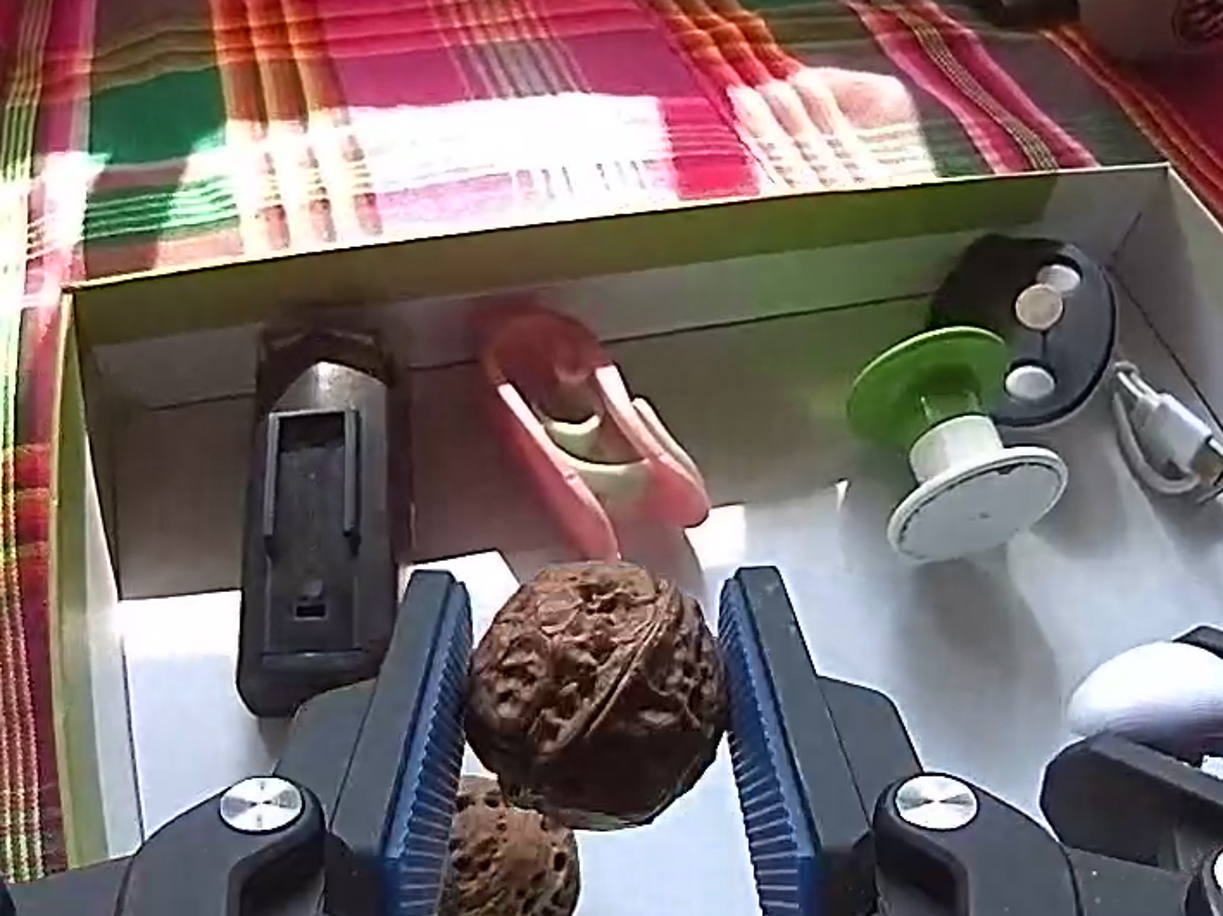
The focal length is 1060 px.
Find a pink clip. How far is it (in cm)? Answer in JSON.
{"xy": [604, 463], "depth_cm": 18.3}
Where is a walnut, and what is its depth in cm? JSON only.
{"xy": [594, 696], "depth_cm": 10.3}
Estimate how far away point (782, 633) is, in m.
0.104
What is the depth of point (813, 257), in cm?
21.4
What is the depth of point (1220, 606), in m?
0.188
